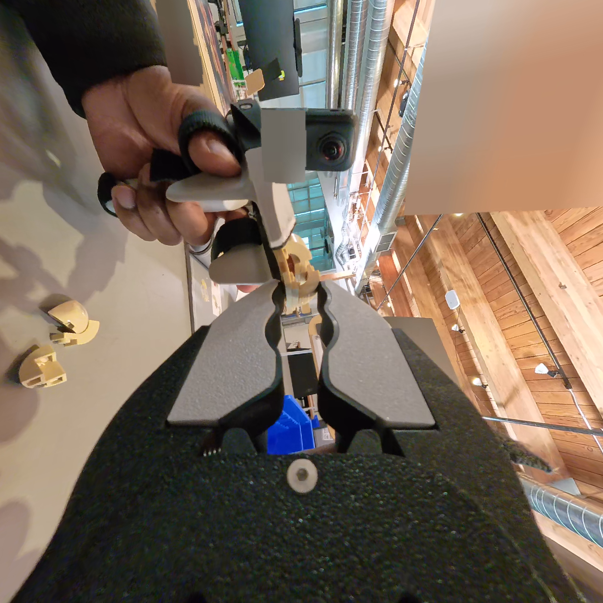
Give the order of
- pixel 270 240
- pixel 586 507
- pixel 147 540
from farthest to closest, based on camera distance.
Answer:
1. pixel 586 507
2. pixel 270 240
3. pixel 147 540

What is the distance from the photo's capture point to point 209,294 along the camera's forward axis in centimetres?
39.0

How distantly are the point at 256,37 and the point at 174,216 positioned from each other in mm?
6262

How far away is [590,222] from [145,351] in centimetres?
322.6

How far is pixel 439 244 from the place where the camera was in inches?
149.39

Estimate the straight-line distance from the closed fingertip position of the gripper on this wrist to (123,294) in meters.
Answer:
0.159

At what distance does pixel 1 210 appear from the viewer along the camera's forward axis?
0.131 meters

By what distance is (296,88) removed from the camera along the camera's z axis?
16.367 feet

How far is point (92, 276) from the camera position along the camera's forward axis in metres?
0.180

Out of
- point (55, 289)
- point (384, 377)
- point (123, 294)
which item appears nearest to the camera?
point (384, 377)

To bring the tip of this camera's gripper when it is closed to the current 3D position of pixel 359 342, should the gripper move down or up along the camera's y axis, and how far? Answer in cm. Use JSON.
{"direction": "down", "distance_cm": 2.4}

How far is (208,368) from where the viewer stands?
0.077 metres

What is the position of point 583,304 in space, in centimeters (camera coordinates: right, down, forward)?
(237.6, 2.8, 212.8)

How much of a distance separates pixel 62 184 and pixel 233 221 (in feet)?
0.369

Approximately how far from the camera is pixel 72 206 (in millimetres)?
175

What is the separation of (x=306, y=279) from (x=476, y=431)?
0.293 feet

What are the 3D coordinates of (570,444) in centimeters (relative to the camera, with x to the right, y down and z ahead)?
(285.0, 151.7, 267.8)

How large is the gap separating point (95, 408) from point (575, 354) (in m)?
3.068

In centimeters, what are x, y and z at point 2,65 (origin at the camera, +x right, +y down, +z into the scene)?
(-17.3, -13.7, 14.7)

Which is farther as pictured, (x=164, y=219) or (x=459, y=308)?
(x=459, y=308)

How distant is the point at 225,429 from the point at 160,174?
147 mm

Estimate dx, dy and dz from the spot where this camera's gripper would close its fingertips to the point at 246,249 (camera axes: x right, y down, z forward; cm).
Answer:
(-4.0, -2.9, 4.2)

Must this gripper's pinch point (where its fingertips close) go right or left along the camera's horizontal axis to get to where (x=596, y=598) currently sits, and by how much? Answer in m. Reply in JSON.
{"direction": "right", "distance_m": 2.321}

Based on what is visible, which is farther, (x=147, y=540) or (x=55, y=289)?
(x=55, y=289)

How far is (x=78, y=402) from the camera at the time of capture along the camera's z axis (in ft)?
0.496

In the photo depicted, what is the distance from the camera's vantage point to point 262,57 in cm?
465.4

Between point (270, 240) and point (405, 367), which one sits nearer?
point (405, 367)
